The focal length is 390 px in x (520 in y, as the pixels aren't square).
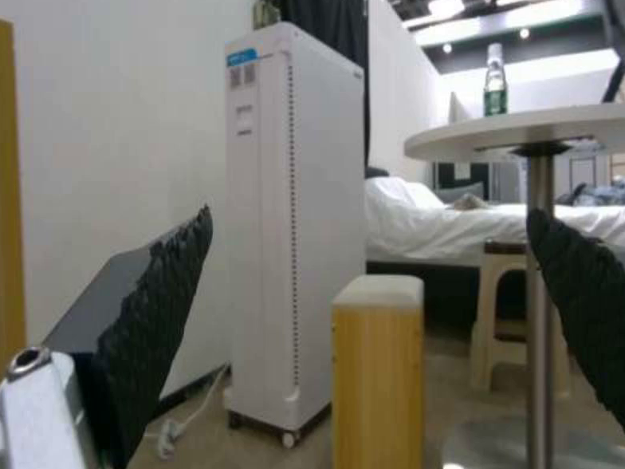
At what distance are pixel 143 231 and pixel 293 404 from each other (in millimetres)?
725

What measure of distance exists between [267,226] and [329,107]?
0.386 m

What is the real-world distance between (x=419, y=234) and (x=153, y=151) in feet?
4.561

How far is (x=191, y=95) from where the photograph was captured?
5.332 ft

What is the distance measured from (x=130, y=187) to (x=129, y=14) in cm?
45.8

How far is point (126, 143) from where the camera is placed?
1393 millimetres

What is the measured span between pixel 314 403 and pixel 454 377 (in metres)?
0.693

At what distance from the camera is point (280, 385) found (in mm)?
1222

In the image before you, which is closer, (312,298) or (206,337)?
(312,298)

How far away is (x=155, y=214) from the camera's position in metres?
1.487

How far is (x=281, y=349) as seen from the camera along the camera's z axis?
1214mm

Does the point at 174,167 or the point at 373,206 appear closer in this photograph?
the point at 174,167

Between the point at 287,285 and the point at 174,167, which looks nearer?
the point at 287,285

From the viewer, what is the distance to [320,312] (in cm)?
131.2

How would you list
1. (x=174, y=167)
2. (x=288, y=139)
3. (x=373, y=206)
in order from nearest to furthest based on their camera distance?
(x=288, y=139) → (x=174, y=167) → (x=373, y=206)

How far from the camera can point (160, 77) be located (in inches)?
59.17

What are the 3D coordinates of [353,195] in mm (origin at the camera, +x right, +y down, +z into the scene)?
(160, -114, 1468)

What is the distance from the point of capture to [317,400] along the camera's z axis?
4.307 feet

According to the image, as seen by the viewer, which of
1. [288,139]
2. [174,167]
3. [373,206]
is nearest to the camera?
[288,139]

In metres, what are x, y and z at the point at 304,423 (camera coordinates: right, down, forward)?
(-0.024, 0.453, 1.250)

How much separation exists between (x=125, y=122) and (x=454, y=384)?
1477mm

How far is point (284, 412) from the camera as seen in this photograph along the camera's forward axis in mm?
1219

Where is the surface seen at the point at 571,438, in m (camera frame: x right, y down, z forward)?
(0.807, 0.476, 1.139)
